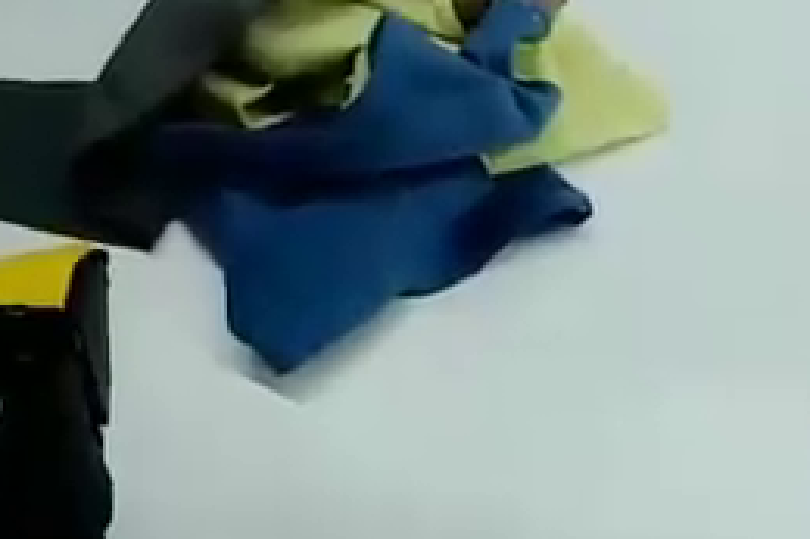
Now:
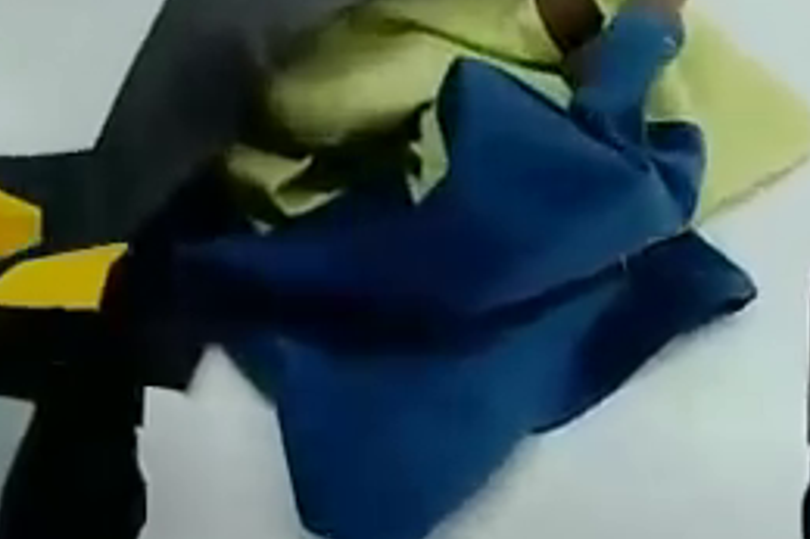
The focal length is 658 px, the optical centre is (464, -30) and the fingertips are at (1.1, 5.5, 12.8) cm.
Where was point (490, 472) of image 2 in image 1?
[374, 313]
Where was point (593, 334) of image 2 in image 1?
[462, 225]
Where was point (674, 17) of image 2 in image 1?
[547, 7]
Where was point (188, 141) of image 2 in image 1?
[174, 70]
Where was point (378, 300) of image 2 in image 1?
[308, 163]
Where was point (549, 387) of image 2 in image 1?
[426, 261]
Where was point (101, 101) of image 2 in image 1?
[106, 45]
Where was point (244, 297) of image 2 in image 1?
[209, 168]
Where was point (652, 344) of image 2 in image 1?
[505, 239]
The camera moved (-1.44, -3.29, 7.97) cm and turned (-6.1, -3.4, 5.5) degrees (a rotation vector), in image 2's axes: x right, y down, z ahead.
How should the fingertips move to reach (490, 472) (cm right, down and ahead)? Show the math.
Match in image 1: (374, 313)
Lens distortion: too large to triangulate
Estimated depth ≈ 13.3 cm
Right of the camera ≈ 0.7 cm
Down from the camera ≈ 12.9 cm
Offset = (right, down, depth) - fingertips = (0.7, 12.9, 13.3) - (1.1, 5.5, 12.8) = (-0.4, 7.4, 0.5) cm
Between the fingers? no
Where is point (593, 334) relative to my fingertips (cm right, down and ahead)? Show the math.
Match in image 1: (462, 225)
Lens distortion: too large to triangulate
Estimated depth ≈ 16.0 cm
Right of the camera ≈ 3.6 cm
Down from the camera ≈ 10.1 cm
Offset = (right, down, depth) - fingertips = (3.6, 10.1, 16.0) - (1.1, 5.5, 12.8) = (2.5, 4.6, 3.2) cm
Between the fingers? no
